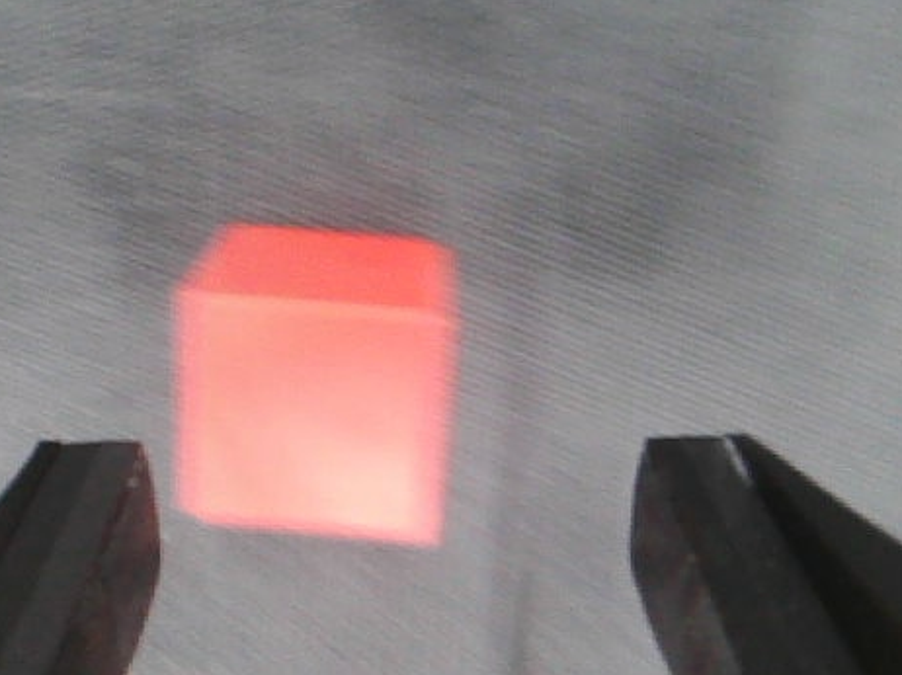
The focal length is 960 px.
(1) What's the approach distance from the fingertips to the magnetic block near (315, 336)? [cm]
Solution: 1.4 cm
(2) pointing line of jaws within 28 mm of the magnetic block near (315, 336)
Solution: yes
